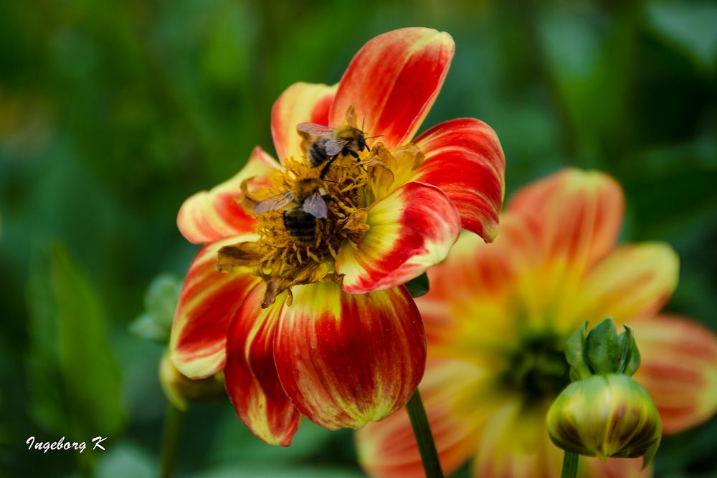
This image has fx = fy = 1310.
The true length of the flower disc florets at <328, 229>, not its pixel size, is 46 mm.
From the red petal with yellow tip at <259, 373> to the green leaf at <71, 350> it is 99 mm.
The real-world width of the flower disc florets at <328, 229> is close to 26 mm.
